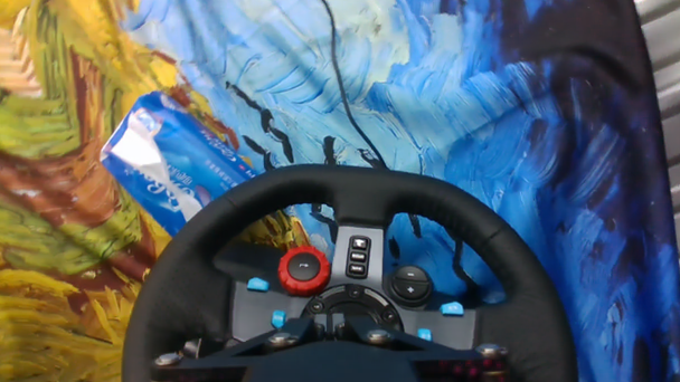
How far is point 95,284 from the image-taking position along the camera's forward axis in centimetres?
51.5

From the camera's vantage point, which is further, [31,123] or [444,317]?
[31,123]

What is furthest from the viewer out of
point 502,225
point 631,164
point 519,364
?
point 631,164

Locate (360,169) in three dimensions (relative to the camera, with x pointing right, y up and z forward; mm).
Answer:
(15, 16, 368)

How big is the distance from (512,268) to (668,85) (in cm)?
21.8

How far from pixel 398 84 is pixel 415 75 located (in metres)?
0.02

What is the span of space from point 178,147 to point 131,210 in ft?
0.37

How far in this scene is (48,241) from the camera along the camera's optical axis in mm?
517

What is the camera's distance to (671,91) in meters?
0.41

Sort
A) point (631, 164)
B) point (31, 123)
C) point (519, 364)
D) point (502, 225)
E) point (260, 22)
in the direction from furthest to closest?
point (31, 123) > point (260, 22) > point (631, 164) > point (502, 225) > point (519, 364)

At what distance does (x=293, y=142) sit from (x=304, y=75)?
0.200 feet

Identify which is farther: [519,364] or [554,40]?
[554,40]

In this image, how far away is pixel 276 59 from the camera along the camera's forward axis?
455mm

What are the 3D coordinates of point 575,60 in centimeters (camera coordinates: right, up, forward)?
(19.0, 10.5, 40.9)

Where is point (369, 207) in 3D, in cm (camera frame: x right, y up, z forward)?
(2.1, -1.1, 35.8)

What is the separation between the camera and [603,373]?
439 millimetres

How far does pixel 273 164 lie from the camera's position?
469mm

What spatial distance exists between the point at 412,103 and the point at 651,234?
218 mm

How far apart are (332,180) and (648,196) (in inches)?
9.98

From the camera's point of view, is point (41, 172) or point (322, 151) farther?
point (41, 172)

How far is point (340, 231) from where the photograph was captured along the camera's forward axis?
354 millimetres

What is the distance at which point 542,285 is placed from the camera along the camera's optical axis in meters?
0.32

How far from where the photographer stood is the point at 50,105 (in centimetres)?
49.5
